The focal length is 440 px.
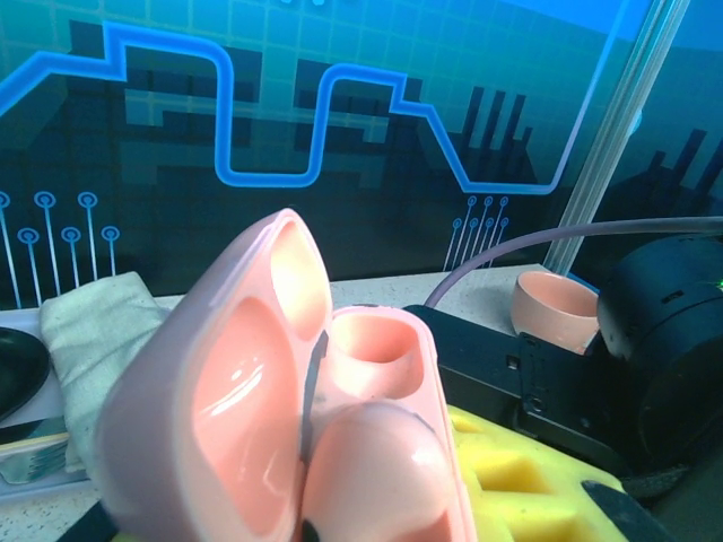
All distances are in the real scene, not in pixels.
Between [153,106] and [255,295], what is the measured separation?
1.529ft

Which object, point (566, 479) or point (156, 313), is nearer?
point (566, 479)

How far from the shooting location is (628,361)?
0.131 metres

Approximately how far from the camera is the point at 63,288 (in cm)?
48.7

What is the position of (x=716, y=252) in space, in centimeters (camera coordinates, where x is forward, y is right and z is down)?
(14.2, 11.6, -0.6)

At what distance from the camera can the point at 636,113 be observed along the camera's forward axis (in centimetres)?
74.0

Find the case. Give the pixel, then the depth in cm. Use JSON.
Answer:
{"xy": [227, 419], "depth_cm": 5.4}

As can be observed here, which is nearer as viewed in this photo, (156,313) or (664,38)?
(156,313)

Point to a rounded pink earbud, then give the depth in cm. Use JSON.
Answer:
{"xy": [379, 468], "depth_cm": 4.8}

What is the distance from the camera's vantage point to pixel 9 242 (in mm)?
443

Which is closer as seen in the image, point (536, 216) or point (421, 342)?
point (421, 342)

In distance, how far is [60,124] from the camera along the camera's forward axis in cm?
41.7

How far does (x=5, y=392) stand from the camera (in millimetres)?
360

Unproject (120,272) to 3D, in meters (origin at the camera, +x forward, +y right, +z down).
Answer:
(0.508, -0.281, 0.003)

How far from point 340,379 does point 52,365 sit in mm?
434

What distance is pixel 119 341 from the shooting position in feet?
1.342

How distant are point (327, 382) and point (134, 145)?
18.67 inches

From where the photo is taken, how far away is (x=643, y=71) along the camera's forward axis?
709 millimetres

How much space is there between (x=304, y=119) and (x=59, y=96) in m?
0.247
